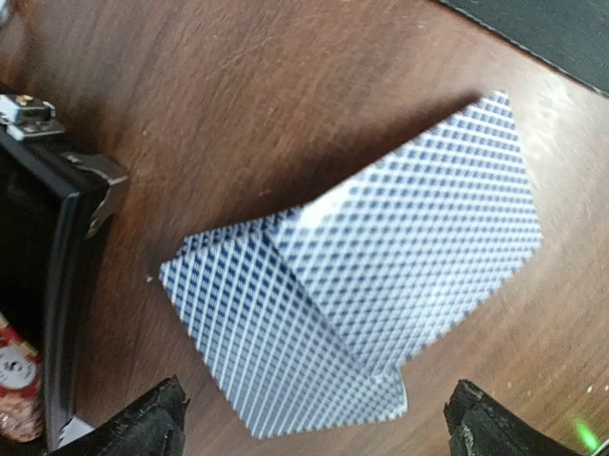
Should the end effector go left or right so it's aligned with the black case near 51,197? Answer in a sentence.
For the black case near 51,197, it's left.
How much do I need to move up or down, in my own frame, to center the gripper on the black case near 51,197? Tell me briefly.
6.9 cm up.
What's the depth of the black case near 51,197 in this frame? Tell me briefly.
Close to 6.9 cm.
